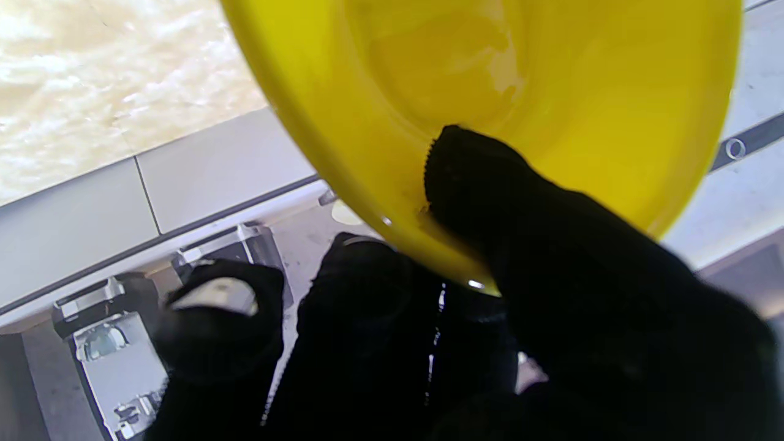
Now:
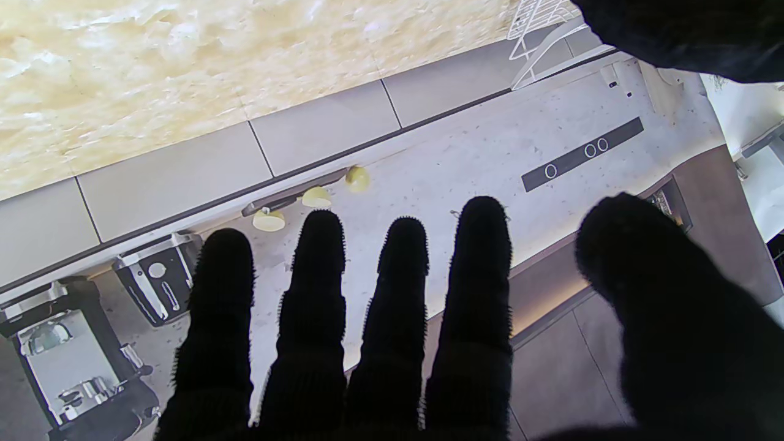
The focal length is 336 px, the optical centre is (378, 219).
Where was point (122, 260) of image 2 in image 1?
[183, 255]
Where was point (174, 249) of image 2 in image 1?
[241, 244]
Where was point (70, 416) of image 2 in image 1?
[126, 435]
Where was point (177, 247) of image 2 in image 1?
[244, 242]
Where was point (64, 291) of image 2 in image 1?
[120, 290]
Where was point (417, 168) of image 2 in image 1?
hidden
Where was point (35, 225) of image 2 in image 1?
[93, 212]
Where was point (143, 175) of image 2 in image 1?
[207, 154]
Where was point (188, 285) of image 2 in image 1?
hidden
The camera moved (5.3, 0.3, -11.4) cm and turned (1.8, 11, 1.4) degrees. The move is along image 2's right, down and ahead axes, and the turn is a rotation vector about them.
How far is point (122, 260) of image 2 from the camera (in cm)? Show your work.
Same point in image 1: (183, 255)
Lens distortion: small
Without the rotation = (183, 255) rotated by (-1.8, -11, -1.4) degrees = (85, 278)
Disparity in x = 85 - 122 = -37 px
Pixels from centre = 85 - 378 = -293 px
Depth = (focal length * move right - pixels from centre * move ahead) / disparity = (336 * 5.3 - (-293) * (-11.4)) / (-37) = (1780.8 - 3340.2) / (-37) = -1559.4 / (-37) = 42.1 cm
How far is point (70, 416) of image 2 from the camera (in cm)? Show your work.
Same point in image 1: (126, 435)
Lens distortion: small
Without the rotation = (126, 435) rotated by (-1.8, -11, -1.4) degrees = (5, 503)
Disparity in y = 503 - 416 = 87 px
Pixels from centre = 503 - 219 = 284 px
Depth = (focal length * move down - pixels from centre * move ahead) / disparity = (336 * 0.3 - 284 * (-11.4)) / 87 = (100.8 - (-3237.6)) / 87 = 3338.4 / 87 = 38.4 cm
